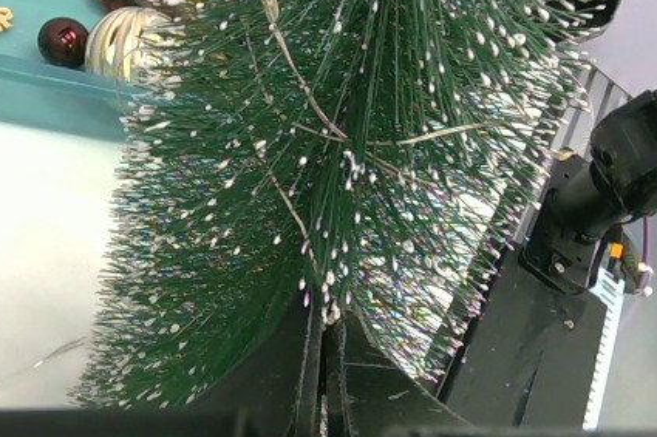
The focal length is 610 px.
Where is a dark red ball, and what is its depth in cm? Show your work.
Position in the image: (61, 39)
Edge pixels: (37, 37), (86, 45)
Size in the image = √((86 − 37)² + (45 − 37)²) = 50 px
Actual size ≈ 3.5 cm
Distance from the camera = focal length × actual size ÷ size in the image = 610 × 3.5 ÷ 50 = 42.7 cm
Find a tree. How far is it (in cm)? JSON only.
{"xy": [343, 128], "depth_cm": 12.6}
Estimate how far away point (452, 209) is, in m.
0.136
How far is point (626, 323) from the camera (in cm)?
57.8
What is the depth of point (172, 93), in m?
0.136
